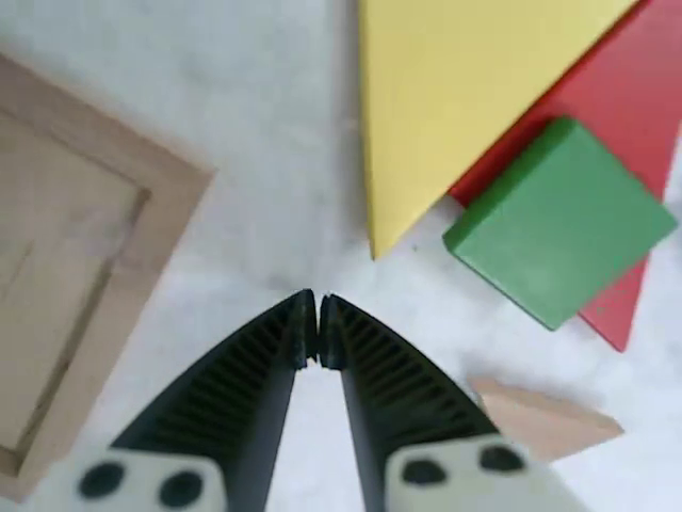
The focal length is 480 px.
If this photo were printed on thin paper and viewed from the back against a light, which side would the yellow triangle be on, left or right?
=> Left.
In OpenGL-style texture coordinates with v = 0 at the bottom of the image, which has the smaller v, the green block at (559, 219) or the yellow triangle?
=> The green block.
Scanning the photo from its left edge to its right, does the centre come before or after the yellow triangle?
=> Before.
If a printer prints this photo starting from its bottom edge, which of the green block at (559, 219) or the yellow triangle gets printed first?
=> The green block.
